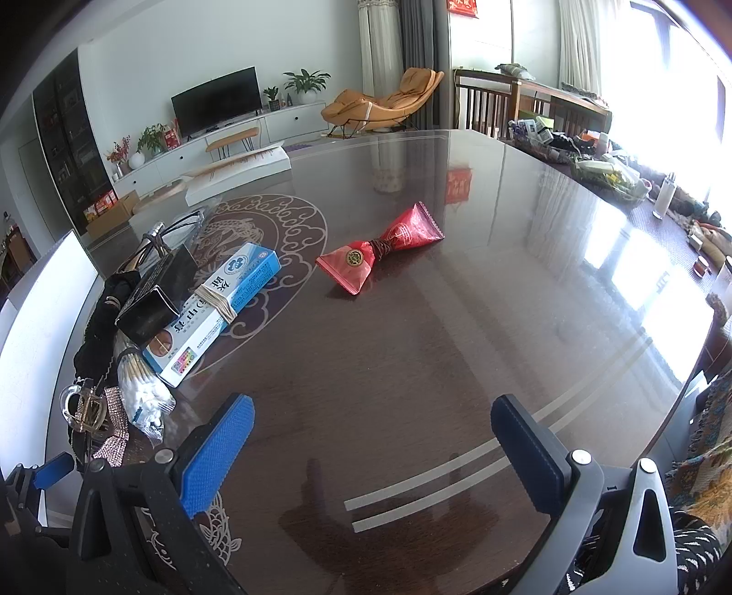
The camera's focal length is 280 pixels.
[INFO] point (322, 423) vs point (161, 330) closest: point (322, 423)
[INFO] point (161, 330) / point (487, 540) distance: 10.9 inches
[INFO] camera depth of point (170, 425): 6.3 inches
